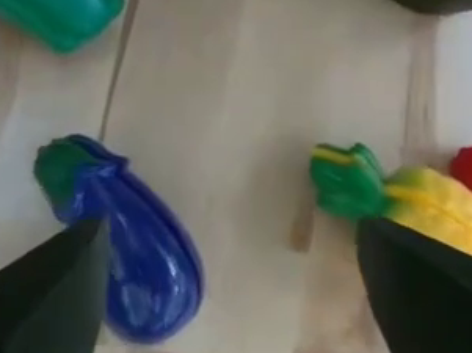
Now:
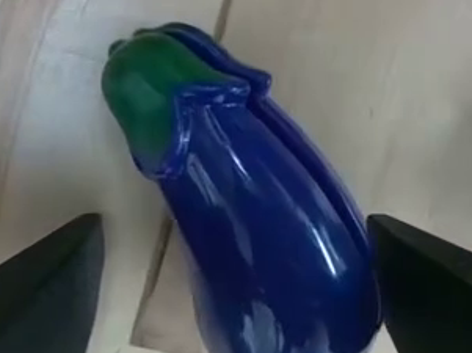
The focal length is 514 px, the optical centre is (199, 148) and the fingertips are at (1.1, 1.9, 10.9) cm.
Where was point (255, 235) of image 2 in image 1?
[127, 251]
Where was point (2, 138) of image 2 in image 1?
out of view
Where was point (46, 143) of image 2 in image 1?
[0, 208]
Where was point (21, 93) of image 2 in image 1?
out of view
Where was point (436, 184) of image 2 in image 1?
[242, 218]
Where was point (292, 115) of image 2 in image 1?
[143, 179]
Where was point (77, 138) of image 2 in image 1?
[19, 204]
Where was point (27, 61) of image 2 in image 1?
out of view
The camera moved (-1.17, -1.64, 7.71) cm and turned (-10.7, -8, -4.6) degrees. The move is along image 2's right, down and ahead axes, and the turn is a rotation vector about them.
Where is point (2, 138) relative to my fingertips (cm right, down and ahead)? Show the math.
In image 1: out of view, so can't triangulate
Depth by eye: about 10.7 cm
Right of the camera = (x - centre x) * depth / focal length = (2 - 199) * 10.7 / 514 = -4.1 cm
Down from the camera = (y - centre y) * depth / focal length = (138 - 148) * 10.7 / 514 = -0.2 cm
From the fingertips = (right, down, depth) - fingertips = (-4.1, -0.2, 10.7) - (1.1, 1.9, 10.9) = (-5.2, -2.1, -0.2) cm
Between the fingers? no
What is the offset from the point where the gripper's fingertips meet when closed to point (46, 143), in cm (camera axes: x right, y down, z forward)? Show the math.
In image 1: (0, 208)
Lens distortion: small
Corrected for the turn = (0, 208) rotated by (10.7, 8, 4.6) degrees = (79, 98)
Disparity in y = 98 - 143 = -45 px
Pixels from centre = 98 - 148 = -50 px
Depth = (focal length * move down - pixels from centre * move ahead) / disparity = (514 * (-1.64) - (-50) * 7.71) / (-45) = (-842.96 - (-385.5)) / (-45) = -457.46 / (-45) = 10.2 cm
Right of the camera = (x - centre x) * depth / focal length = (46 - 199) * 10.2 / 514 = -3.0 cm
Down from the camera = (y - centre y) * depth / focal length = (143 - 148) * 10.2 / 514 = -0.1 cm
From the fingertips = (right, down, depth) - fingertips = (-3.0, -0.1, 10.2) - (1.1, 1.9, 10.9) = (-4.1, -2.0, -0.7) cm
Between the fingers? no
